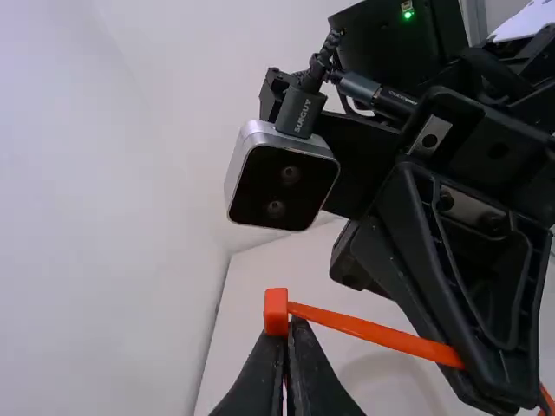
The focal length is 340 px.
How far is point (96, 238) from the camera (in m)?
0.529
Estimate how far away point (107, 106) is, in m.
0.693
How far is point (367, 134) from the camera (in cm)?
15.5
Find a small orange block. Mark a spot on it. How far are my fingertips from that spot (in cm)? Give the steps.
Where the fingertips would meet: pixel (286, 334), depth ≈ 9.5 cm
Small orange block: pixel (276, 318), depth ≈ 7.6 cm
Ahead = object depth - fingertip depth = 7.6 - 9.5 = -1.9 cm
Right of the fingertips ≈ -0.2 cm
Down from the fingertips ≈ -1.0 cm
Distance = sqrt(ahead^2 + right^2 + down^2) = sqrt((-1.9)^2 + (-0.2)^2 + (-1.0)^2) = 2.2 cm
